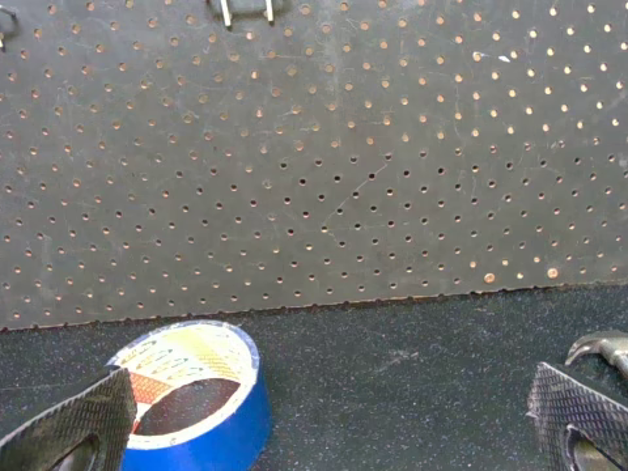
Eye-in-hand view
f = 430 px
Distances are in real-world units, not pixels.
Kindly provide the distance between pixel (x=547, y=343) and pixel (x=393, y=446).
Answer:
5.4 inches
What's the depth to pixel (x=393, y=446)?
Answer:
9.5 inches
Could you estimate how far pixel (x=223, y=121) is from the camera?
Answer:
12.1 inches
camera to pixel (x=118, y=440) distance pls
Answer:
3.6 inches
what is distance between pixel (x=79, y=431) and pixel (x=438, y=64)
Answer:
11.4 inches
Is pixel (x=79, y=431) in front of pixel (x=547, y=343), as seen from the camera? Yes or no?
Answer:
yes
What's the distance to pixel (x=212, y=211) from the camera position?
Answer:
13.0 inches
